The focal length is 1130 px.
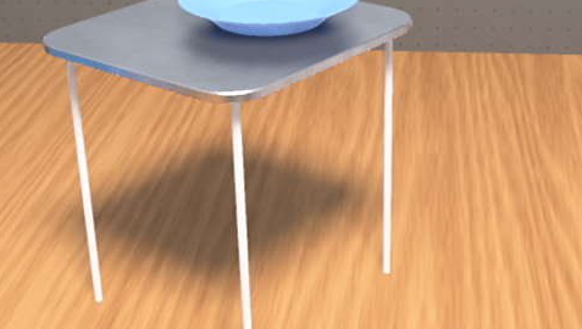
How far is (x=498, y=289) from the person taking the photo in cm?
99.1

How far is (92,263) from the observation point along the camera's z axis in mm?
979

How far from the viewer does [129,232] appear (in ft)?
3.643

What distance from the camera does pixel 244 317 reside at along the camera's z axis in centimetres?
87.2

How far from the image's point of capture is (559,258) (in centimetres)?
103.7

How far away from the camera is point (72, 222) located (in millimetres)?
1133

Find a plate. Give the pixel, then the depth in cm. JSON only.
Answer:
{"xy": [269, 1], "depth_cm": 95.8}

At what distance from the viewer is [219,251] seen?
3.509 feet

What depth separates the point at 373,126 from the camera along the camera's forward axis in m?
1.335
